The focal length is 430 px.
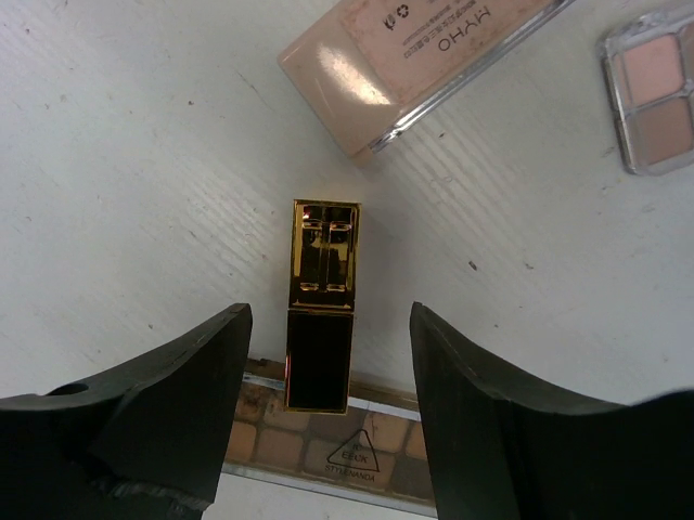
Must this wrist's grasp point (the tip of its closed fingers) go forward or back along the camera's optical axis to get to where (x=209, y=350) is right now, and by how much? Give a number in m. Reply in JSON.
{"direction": "back", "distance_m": 0.041}

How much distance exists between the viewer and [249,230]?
0.165 m

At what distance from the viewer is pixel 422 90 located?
142 mm

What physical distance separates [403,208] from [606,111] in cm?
7.9

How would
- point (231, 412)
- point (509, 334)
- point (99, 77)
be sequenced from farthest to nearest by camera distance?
point (509, 334) > point (99, 77) > point (231, 412)

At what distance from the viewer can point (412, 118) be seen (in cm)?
14.6

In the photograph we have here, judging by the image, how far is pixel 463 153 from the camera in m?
0.155

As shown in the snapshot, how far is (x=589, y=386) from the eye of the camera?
0.180 metres

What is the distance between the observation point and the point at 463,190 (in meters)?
0.158

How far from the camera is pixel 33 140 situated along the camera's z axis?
0.158 m

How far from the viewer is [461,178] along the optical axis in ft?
0.516

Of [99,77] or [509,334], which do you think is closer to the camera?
[99,77]

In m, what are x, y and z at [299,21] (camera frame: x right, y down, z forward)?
(-0.016, -0.084, 0.144)

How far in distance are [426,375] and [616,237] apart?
9.9cm

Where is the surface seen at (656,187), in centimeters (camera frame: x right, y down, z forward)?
(11.5, -2.9, 15.6)

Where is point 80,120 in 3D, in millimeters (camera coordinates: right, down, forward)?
(-98, -54, 155)

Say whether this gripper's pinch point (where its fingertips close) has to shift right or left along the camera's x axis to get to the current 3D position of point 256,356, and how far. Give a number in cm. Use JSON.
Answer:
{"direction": "left", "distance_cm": 3.2}

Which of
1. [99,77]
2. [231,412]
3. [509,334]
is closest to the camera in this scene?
[231,412]

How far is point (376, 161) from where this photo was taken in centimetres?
15.6

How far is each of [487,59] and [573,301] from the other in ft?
0.324

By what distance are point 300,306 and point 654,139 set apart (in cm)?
13.7

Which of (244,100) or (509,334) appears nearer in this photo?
(244,100)

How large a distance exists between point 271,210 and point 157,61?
0.065 meters

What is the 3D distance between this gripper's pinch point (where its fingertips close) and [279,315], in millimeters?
34

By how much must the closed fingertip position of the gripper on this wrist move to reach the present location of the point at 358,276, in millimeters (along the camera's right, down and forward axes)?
(11, -12, 20)

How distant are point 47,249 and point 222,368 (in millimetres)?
106
